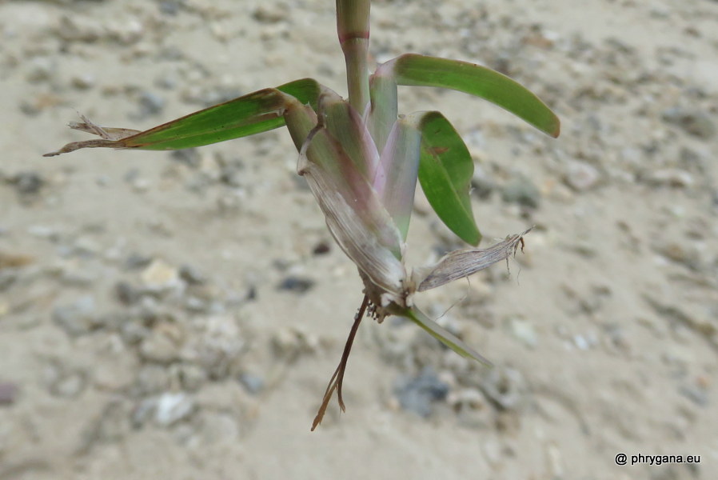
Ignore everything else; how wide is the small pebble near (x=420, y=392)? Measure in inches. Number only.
0.5
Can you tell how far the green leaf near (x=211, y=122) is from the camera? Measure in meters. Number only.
0.095
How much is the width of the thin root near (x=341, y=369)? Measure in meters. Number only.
0.001
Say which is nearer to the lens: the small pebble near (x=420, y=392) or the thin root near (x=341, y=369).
thin root
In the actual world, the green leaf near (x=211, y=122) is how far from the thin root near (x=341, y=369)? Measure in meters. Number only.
0.034
